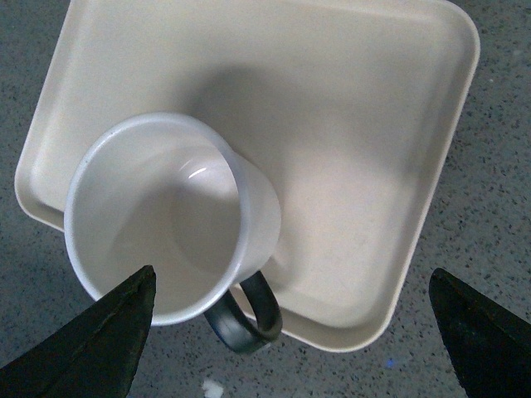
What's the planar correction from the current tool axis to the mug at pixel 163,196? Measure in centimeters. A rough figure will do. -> Move the gripper 8cm to the left and 4cm down.
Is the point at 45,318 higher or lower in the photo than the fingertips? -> The point at 45,318 is lower in the photo.
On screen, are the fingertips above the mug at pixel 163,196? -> No.
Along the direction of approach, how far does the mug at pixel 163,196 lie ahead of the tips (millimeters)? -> The mug at pixel 163,196 is 115mm ahead.
